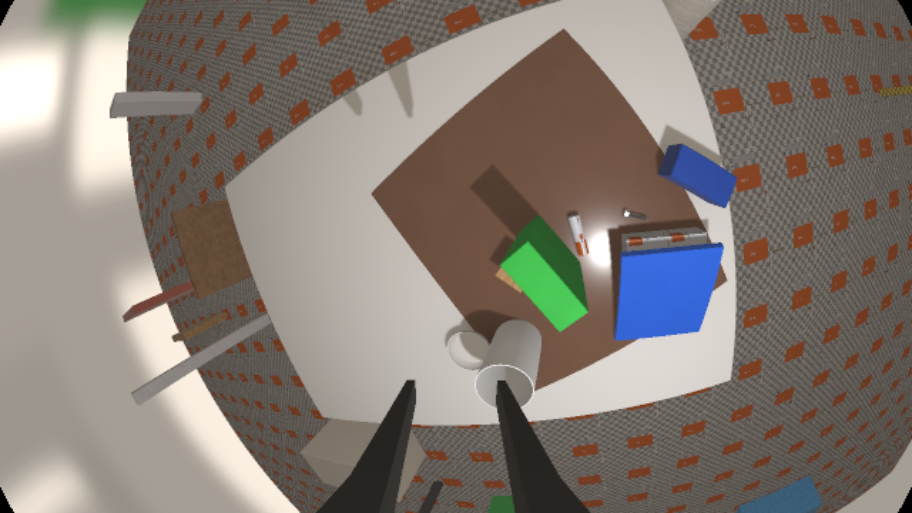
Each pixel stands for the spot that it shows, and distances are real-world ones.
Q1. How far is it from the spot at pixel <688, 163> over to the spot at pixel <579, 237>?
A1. 16 cm

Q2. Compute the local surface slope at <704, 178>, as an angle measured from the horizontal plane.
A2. 0°

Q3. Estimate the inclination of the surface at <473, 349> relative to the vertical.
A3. 90°

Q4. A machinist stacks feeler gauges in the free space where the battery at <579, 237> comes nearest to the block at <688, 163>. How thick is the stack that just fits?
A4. 11 cm

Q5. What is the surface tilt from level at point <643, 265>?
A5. 21°

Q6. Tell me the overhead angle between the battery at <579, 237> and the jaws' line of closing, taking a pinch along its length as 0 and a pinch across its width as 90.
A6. 69°

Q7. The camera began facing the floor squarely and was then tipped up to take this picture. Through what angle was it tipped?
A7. 25°

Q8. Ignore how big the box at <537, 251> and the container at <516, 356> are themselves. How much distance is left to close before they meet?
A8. 8 cm

